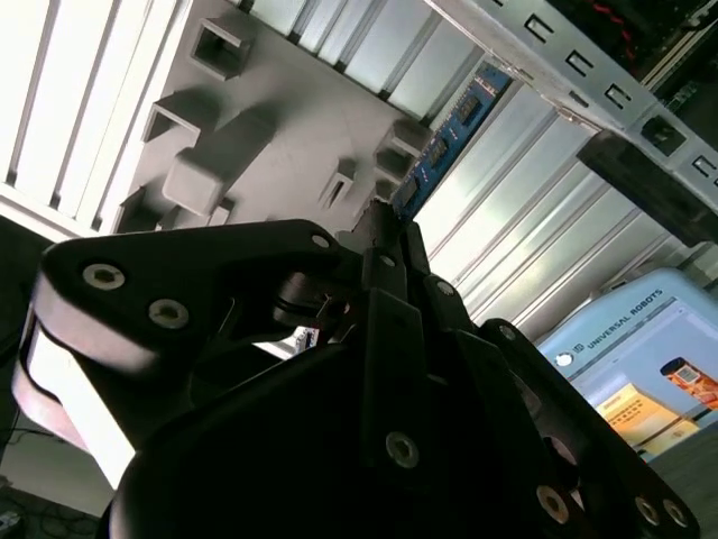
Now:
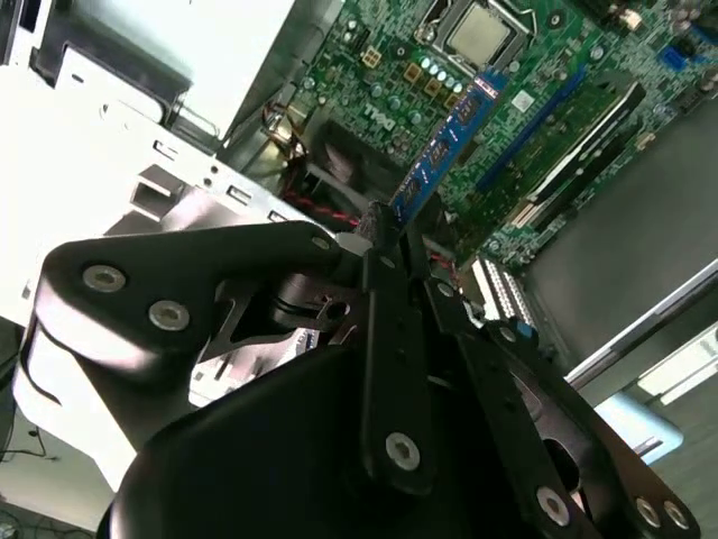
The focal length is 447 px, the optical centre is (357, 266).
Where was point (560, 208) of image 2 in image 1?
[697, 69]
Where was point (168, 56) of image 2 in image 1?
out of view
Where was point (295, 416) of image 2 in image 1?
on the gripper
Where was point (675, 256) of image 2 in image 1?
out of view
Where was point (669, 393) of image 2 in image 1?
out of view
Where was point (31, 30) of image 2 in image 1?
out of view
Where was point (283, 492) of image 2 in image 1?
on the gripper
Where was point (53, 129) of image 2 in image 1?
out of view
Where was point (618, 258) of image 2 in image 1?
out of view
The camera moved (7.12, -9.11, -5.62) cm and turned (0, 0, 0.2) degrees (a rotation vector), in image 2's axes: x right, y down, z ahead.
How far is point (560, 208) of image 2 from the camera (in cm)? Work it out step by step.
In image 1: (697, 69)
Lens distortion: small
With the camera's turn undone = (697, 69) rotated by (0, 0, -0.2) degrees = (696, 68)
Disparity in y = 68 - 208 = -140 px
Pixels from centre = 68 - 266 = -198 px
Depth = (focal length × move down - pixels from centre × move ahead) / disparity = (447 × (-9.11) - (-198) × (-5.62)) / (-140) = (-4072.17 - 1112.76) / (-140) = -5184.93 / (-140) = 37.0 cm
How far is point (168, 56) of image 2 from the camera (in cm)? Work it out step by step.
In image 1: out of view, so can't triangulate
Depth by eye ≈ 19.3 cm
